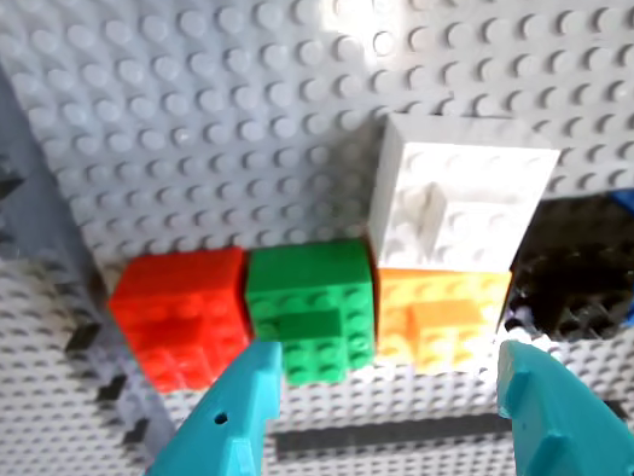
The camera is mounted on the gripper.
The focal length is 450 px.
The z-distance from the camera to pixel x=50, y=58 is 0.095 meters.
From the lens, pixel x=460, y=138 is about 0.094 meters away.
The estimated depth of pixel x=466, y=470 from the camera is 0.211 meters.
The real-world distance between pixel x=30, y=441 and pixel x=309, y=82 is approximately 0.179 meters.
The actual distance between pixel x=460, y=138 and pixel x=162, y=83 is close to 0.063 meters.
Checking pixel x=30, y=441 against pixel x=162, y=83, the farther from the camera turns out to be pixel x=30, y=441.
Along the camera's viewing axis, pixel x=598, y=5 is 0.099 meters out.
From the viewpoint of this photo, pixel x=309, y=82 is 0.100 meters away.
